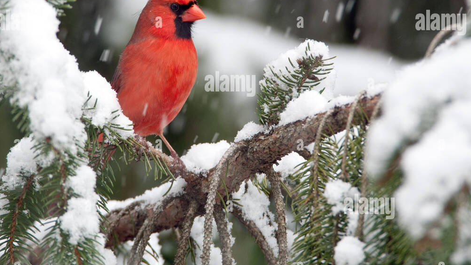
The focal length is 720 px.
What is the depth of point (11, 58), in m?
0.462
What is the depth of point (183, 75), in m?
0.860
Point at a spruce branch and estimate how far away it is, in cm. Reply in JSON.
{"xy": [236, 170], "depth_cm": 62.4}
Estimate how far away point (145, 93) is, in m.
0.853
